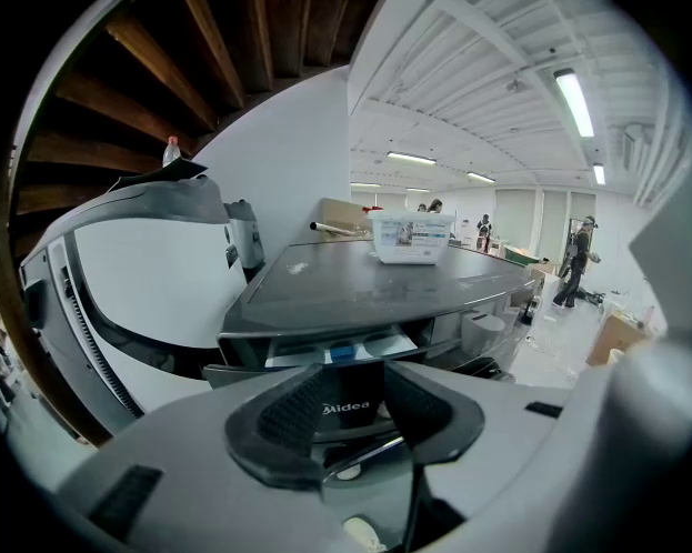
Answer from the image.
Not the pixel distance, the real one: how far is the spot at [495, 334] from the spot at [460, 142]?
391.2 centimeters
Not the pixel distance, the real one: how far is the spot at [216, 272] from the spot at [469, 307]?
48.1 centimeters
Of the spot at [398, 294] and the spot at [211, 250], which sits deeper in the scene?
the spot at [211, 250]
